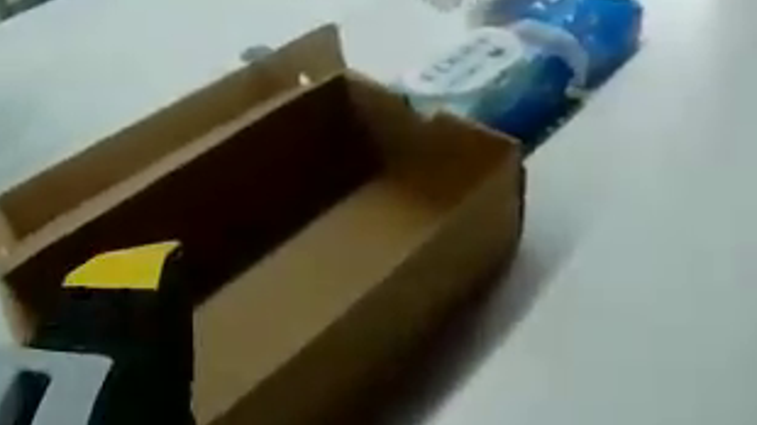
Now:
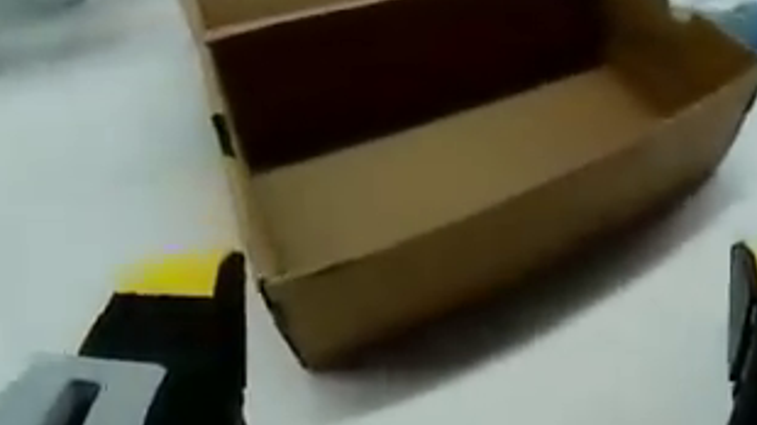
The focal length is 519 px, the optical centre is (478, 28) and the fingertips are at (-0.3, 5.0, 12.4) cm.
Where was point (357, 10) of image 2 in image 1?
[135, 197]
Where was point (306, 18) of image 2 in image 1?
[87, 223]
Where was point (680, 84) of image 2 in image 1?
[451, 178]
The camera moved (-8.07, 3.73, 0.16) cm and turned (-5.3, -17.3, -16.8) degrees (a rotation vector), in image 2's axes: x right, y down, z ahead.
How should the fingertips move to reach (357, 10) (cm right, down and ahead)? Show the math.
In image 1: (135, 197)
Lens distortion: too large to triangulate
Depth by eye ≈ 29.2 cm
Right of the camera ≈ -7.0 cm
Down from the camera ≈ -1.0 cm
Offset = (right, down, depth) - fingertips = (-7.0, -1.0, 29.2) - (-0.3, 5.0, 12.4) = (-6.7, -6.0, 16.8) cm
Between the fingers? no
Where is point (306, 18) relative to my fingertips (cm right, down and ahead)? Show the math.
In image 1: (87, 223)
Lens distortion: too large to triangulate
Depth by eye ≈ 27.5 cm
Right of the camera ≈ -9.5 cm
Down from the camera ≈ -0.5 cm
Offset = (right, down, depth) - fingertips = (-9.5, -0.5, 27.5) - (-0.3, 5.0, 12.4) = (-9.2, -5.5, 15.1) cm
Between the fingers? no
